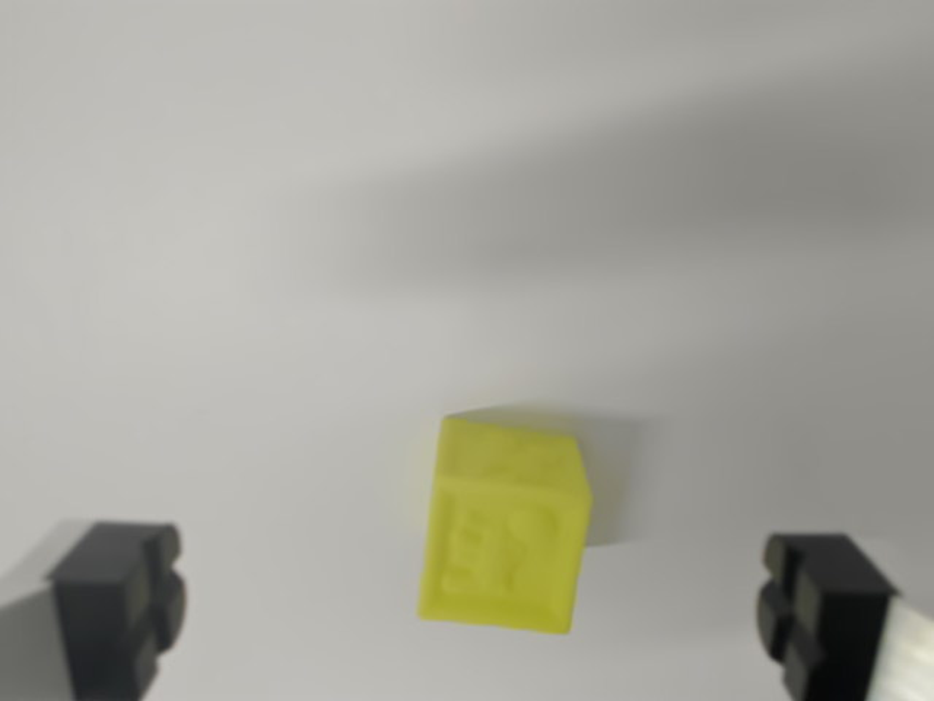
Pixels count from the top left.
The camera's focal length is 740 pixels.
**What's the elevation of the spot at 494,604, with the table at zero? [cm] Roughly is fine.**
5 centimeters.

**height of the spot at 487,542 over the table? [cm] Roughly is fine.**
5 centimeters.

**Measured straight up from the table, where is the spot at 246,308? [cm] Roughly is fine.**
0 centimeters.

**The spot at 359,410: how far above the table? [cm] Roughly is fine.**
0 centimeters.

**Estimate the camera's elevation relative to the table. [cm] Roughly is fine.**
28 centimeters.

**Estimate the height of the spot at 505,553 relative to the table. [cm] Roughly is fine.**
5 centimeters.

